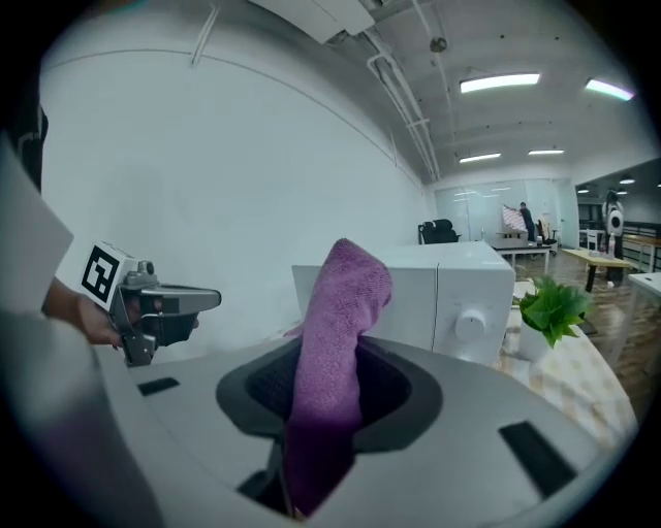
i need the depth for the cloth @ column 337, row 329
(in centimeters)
I'd estimate 8.3 cm.
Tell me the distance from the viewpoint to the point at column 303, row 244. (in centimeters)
Estimated at 81.6 cm.
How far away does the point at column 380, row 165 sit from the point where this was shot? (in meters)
Around 1.693 m.
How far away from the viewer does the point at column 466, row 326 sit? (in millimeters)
Around 152 mm.
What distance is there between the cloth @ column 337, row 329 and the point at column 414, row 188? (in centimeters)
approx 391.4 cm
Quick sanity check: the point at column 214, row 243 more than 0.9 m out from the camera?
no
